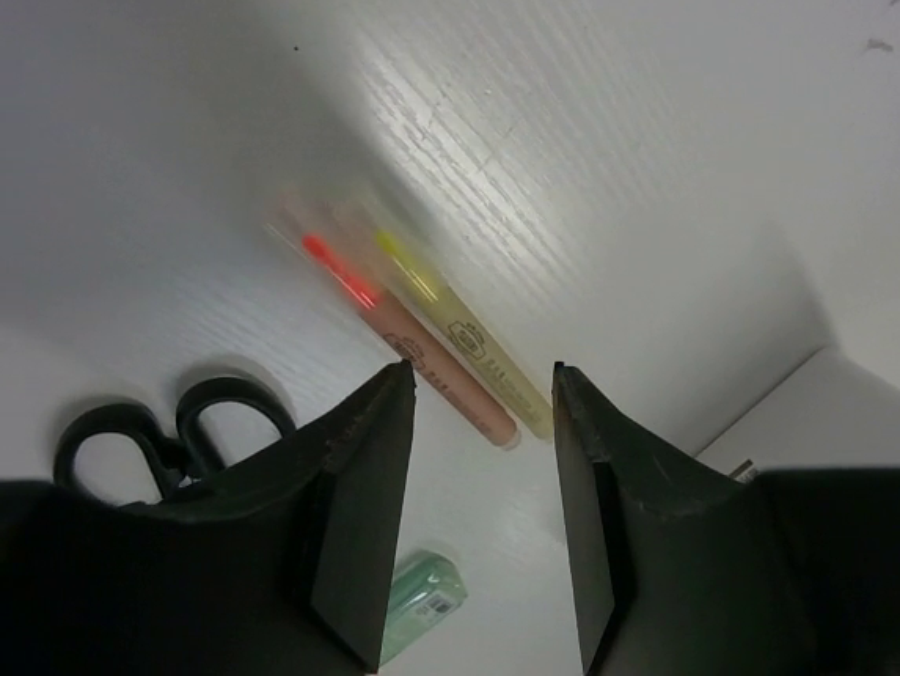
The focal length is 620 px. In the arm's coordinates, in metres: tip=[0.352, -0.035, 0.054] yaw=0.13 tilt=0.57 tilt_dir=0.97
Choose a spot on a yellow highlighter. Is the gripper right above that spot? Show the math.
Yellow highlighter: at (434, 297)
Where the gripper would land: (430, 305)
Error right in the picture ~ 0.001 m
Error up in the picture ~ 0.002 m
Picture right, in the arm's axes = (cos(yaw), sin(yaw)) = (cos(0.13), sin(0.13)) = (0.992, 0.130)
Picture up, in the arm's axes = (-sin(yaw), cos(yaw)) = (-0.130, 0.992)
Move = error right * picture right + error up * picture up = 0.001 * (0.992, 0.130) + 0.002 * (-0.130, 0.992) = (0.001, 0.002) m
Goal = tip + move = (0.352, -0.035) + (0.001, 0.002) = (0.353, -0.033) m
Length of the move = sqrt(0.001**2 + 0.002**2) = 0.002 m
Lined up (within 0.02 m)? 0.002 < 0.02, so yes
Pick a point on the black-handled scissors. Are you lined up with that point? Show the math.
Black-handled scissors: at (190, 456)
Where the gripper would land: (430, 305)
Error right in the picture ~ -0.073 m
Error up in the picture ~ -0.037 m
Picture right, in the arm's axes = (cos(yaw), sin(yaw)) = (cos(0.13), sin(0.13)) = (0.992, 0.130)
Picture up, in the arm's axes = (-sin(yaw), cos(yaw)) = (-0.130, 0.992)
Move = error right * picture right + error up * picture up = -0.073 * (0.992, 0.130) + (-0.037) * (-0.130, 0.992) = (-0.068, -0.046) m
Goal = tip + move = (0.352, -0.035) + (-0.068, -0.046) = (0.284, -0.081) m
Length of the move = sqrt((-0.068)**2 + (-0.046)**2) = 0.082 m
Lined up (within 0.02 m)? 0.082 >= 0.02, so no
